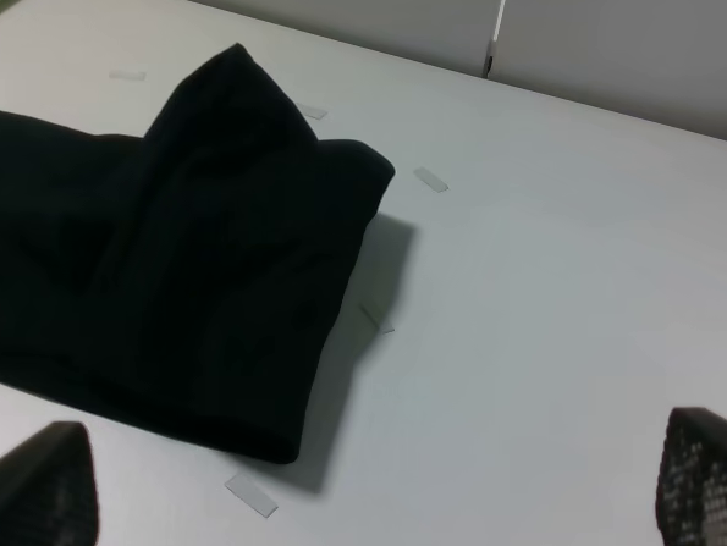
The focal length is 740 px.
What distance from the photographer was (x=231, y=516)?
15.38 inches

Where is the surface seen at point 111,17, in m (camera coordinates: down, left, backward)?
(-0.245, 0.242, -0.721)

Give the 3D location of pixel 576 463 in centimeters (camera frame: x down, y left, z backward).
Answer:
(10.9, -12.2, -42.9)

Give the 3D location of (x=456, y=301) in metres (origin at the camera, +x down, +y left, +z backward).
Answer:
(0.019, -0.063, -0.507)

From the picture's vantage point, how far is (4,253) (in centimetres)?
46.4

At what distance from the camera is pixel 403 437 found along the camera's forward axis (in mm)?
431

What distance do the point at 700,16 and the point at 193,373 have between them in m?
0.487

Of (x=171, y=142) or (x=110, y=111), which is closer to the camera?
(x=171, y=142)

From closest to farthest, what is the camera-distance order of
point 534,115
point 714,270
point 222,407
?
point 222,407 < point 714,270 < point 534,115

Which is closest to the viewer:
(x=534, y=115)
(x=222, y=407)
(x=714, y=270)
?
(x=222, y=407)

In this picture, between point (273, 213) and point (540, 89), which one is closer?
point (273, 213)

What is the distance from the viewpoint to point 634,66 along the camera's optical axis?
65.3 centimetres

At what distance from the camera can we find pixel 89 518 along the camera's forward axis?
12.3 centimetres

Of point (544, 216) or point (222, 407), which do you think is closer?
point (222, 407)

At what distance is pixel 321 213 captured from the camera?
46.0 centimetres

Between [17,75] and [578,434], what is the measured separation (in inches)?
21.24

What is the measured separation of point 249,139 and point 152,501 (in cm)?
21.5

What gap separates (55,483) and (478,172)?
52.3cm

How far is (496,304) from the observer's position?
50.8 cm

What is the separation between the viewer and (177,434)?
0.412 metres

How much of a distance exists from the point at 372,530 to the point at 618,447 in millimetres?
155

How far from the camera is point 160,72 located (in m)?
0.666

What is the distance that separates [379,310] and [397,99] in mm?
249
